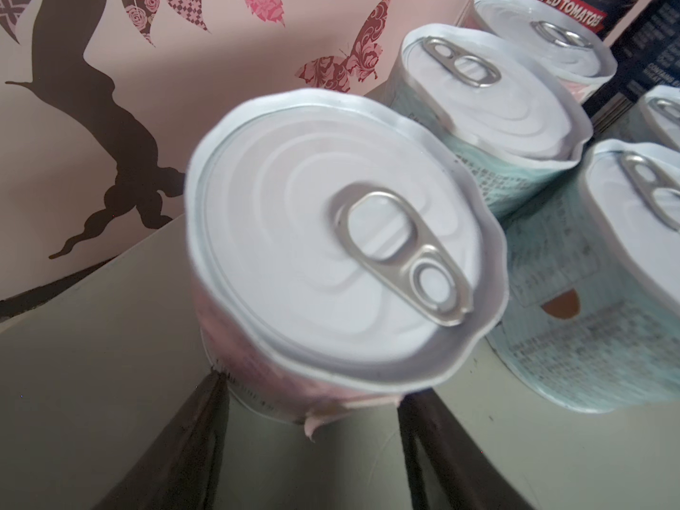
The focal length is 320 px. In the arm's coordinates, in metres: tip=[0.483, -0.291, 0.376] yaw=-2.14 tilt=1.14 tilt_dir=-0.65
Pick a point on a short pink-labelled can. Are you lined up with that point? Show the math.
Short pink-labelled can: at (337, 244)
Going straight down, the gripper lands at: (300, 403)
Error right in the image ≈ -0.001 m
Error up in the image ≈ 0.023 m
Image right, in the arm's axes = (cos(yaw), sin(yaw)) = (cos(-2.14), sin(-2.14)) = (-0.539, -0.842)
Image up, in the arm's axes = (-sin(yaw), cos(yaw)) = (0.842, -0.539)
Move = error right · image right + error up · image up = -0.001 · (-0.539, -0.842) + 0.023 · (0.842, -0.539) = (0.020, -0.012) m
Target = tip + move = (0.483, -0.291) + (0.020, -0.012) = (0.503, -0.303) m
Distance to move = √(0.020² + (-0.012)²) = 0.023 m
Lined up (within 0.02 m)? 0.023 ≥ 0.02, so no
